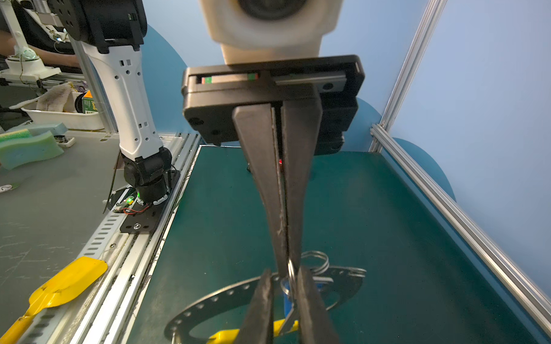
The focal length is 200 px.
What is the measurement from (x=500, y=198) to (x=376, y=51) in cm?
51.7

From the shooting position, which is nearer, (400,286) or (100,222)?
(400,286)

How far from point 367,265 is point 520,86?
1.571ft

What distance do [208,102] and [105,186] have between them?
61.8 cm

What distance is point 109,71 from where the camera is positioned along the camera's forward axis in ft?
1.050

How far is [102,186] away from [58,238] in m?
0.146

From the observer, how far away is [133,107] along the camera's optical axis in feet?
1.212

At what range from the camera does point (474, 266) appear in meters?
0.485

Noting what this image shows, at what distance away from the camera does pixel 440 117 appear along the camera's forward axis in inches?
22.97

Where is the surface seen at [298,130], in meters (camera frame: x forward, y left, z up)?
(0.096, -0.011, 0.019)

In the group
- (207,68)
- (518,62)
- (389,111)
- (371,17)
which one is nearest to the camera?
(207,68)

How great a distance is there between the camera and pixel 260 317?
68 mm

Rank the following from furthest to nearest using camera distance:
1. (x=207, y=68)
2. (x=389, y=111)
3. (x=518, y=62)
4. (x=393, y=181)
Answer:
1. (x=389, y=111)
2. (x=393, y=181)
3. (x=518, y=62)
4. (x=207, y=68)

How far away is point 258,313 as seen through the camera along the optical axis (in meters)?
0.069

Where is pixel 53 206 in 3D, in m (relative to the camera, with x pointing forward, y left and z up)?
(0.494, 0.513, -0.073)

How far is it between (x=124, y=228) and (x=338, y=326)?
0.473 metres

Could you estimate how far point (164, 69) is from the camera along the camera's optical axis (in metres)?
0.658

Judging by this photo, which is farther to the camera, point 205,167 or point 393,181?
point 393,181

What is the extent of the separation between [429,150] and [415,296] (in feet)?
1.354

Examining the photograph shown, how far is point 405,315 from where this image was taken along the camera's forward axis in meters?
0.394

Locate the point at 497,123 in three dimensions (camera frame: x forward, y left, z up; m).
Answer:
(0.444, -0.509, 0.104)

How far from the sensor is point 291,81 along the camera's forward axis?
104 mm

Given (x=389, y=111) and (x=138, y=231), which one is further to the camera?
(x=389, y=111)
